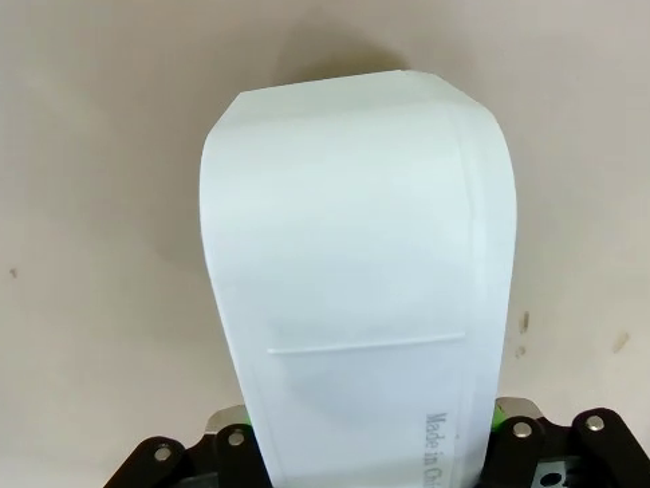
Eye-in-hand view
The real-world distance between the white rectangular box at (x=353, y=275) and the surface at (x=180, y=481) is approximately 6.3 cm.
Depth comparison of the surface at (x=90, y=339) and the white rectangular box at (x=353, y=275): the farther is the surface at (x=90, y=339).
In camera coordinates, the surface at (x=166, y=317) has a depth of 16.4 cm.
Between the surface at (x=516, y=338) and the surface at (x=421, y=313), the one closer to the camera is the surface at (x=421, y=313).
